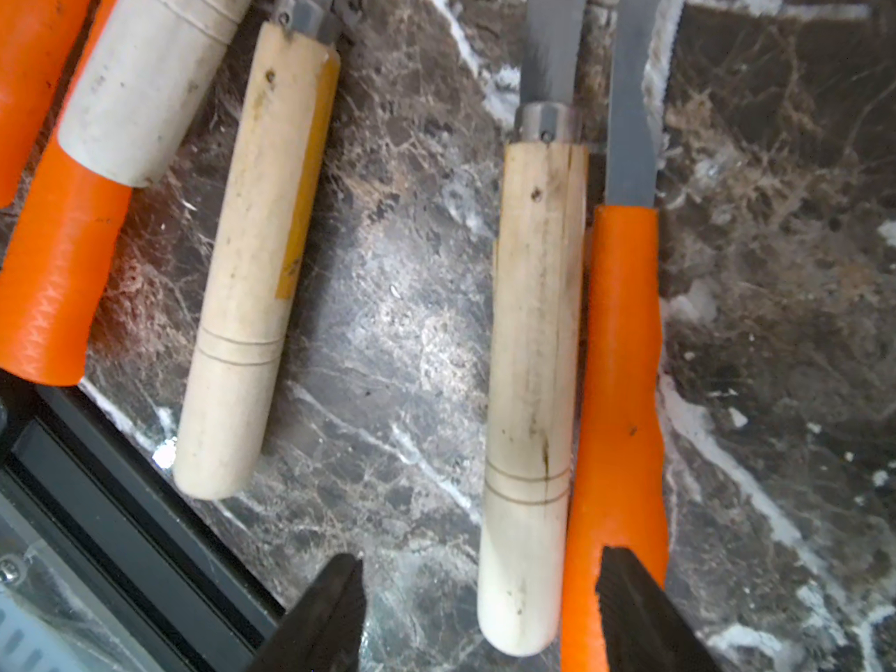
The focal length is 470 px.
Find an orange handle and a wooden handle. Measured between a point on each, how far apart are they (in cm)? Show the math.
Orange handle: pixel (620, 458), depth ≈ 12.2 cm
Wooden handle: pixel (295, 66), depth ≈ 11.8 cm
Difference across the image ≈ 12.5 cm
Depth difference = 12.2 − 11.8 = 0.4 cm
Straight-line distance = √(difference across the image² + depth difference²) = √(12.5² + 0.4²) = 12.5 cm
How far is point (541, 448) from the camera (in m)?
0.120
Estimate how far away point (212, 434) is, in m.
0.136
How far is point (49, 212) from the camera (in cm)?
13.9
